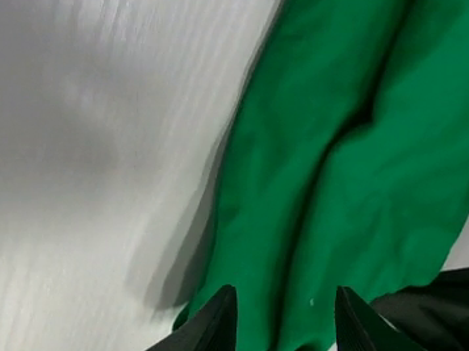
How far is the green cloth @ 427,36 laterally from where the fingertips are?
right by 4.9 cm

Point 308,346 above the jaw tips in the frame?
no

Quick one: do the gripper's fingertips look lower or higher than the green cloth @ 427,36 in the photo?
lower

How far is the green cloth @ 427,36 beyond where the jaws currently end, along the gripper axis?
8.1 cm

